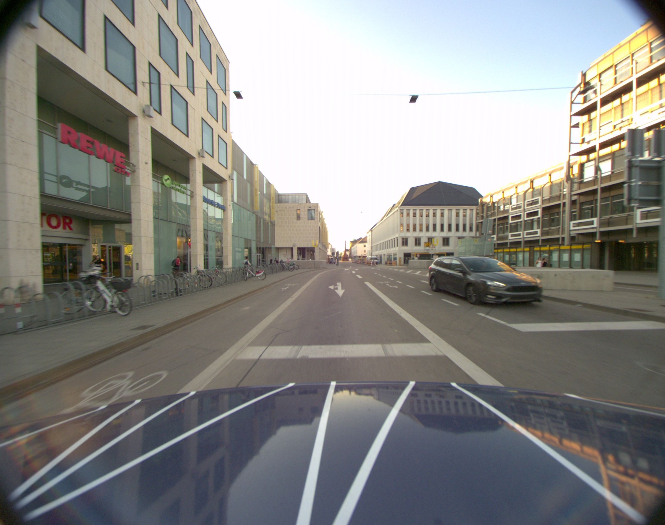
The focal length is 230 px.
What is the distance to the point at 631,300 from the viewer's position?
24.7 feet

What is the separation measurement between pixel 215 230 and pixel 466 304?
26.5m

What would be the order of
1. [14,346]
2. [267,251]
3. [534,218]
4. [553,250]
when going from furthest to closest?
1. [267,251]
2. [534,218]
3. [553,250]
4. [14,346]

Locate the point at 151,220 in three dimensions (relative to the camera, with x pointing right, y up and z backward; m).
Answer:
(-10.41, 2.52, -13.35)

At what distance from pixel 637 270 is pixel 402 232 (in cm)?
3364

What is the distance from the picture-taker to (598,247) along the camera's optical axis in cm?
2466

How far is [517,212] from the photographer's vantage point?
33476mm

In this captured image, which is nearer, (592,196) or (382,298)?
(382,298)

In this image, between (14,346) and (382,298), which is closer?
(14,346)

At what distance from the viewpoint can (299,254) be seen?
56.1 metres

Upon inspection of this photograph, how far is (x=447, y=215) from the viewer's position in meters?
52.1

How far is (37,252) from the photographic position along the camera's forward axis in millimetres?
8251

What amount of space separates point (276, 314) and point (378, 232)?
2970 inches

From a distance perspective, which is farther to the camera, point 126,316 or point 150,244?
point 150,244

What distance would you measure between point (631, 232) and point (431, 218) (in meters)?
33.3

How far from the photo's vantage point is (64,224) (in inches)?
536

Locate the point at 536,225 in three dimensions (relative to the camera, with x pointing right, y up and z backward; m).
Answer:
(27.80, 5.46, -31.99)

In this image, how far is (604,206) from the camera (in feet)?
80.1

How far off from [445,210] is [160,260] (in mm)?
52755

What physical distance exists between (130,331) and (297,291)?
7101mm

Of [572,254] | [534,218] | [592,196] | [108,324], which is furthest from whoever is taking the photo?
[534,218]

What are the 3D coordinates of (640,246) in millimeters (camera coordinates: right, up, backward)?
(32310, 1977, -24589)

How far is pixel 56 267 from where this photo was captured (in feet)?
44.5
